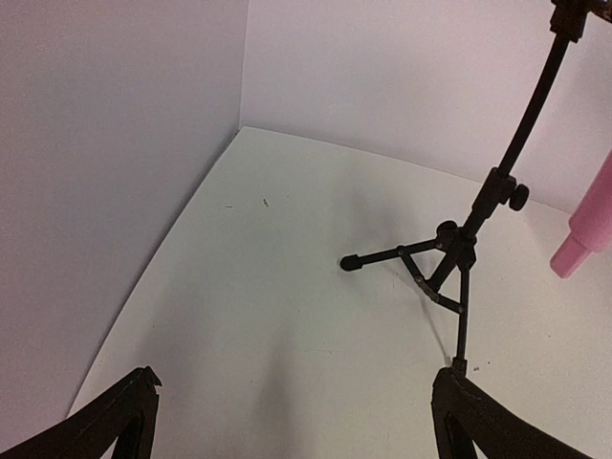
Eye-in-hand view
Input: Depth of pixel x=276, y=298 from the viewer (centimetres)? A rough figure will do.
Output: 31 centimetres
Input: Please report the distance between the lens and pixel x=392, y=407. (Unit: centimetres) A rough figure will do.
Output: 23 centimetres
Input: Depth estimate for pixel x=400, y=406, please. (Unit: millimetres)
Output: 235 millimetres
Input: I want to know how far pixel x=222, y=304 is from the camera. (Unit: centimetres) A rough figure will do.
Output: 29 centimetres
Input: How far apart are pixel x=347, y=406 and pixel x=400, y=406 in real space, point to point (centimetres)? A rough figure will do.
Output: 5 centimetres
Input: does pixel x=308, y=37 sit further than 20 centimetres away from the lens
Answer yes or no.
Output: yes
